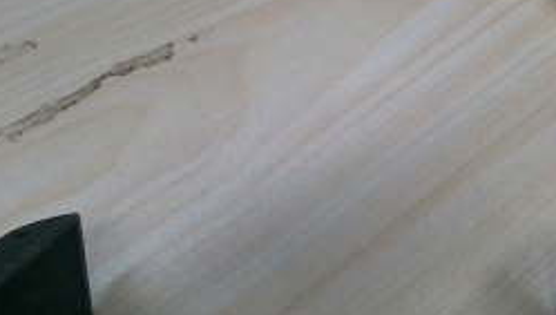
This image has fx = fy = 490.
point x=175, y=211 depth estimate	4.2 inches
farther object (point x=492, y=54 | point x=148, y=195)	point x=492, y=54
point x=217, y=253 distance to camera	4.0 inches
